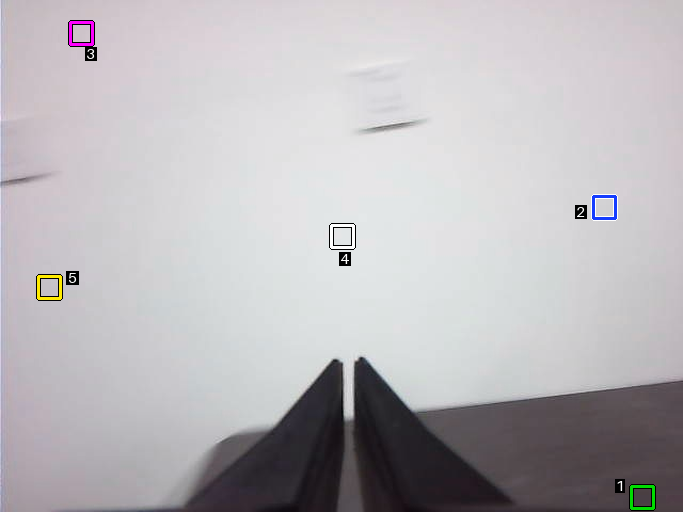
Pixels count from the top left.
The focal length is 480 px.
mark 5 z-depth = 72.1 centimetres.
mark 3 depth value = 66.7 centimetres.
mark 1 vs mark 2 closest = Mark 1.
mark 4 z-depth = 73.1 centimetres.
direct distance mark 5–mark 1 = 82.8 centimetres.
